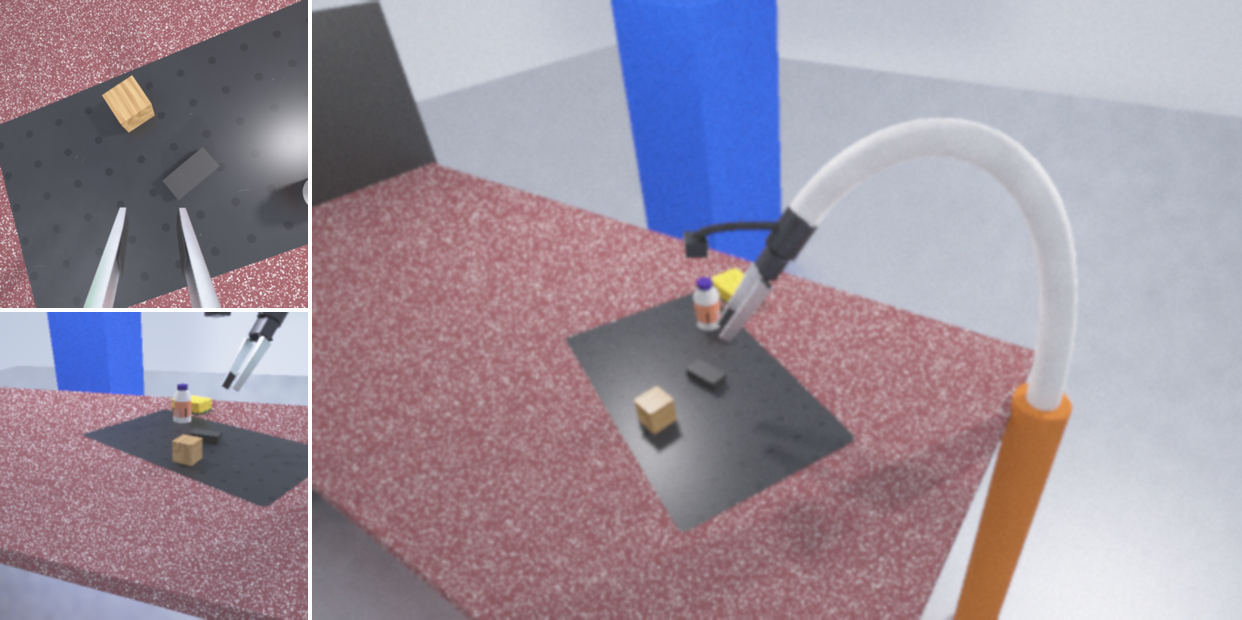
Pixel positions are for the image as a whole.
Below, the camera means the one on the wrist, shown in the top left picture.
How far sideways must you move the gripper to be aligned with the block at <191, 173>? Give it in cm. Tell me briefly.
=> For the block at <191, 173>: 4.8 cm to the right.
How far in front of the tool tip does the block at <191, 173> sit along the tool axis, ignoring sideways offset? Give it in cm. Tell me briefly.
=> 10.1 cm more.
